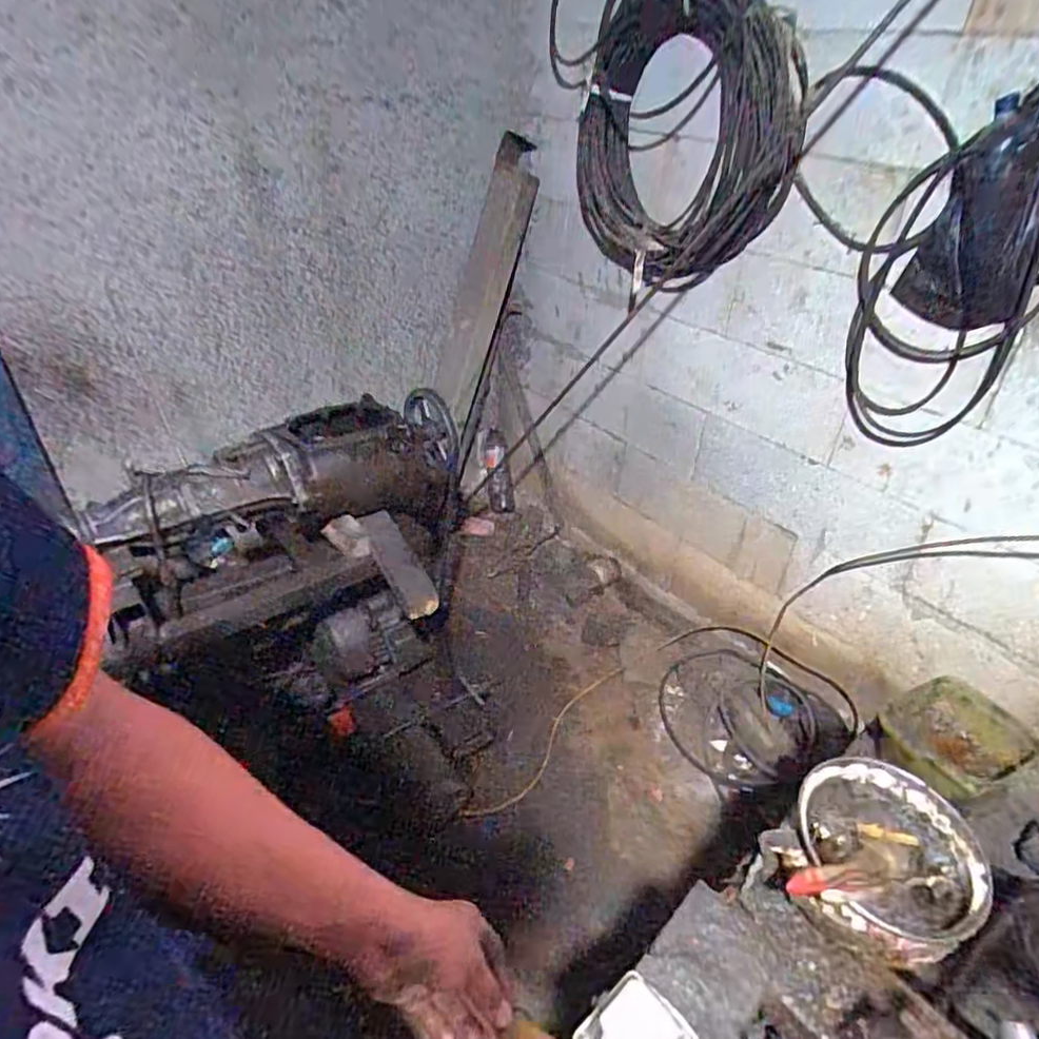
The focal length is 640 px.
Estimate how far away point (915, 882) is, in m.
0.587
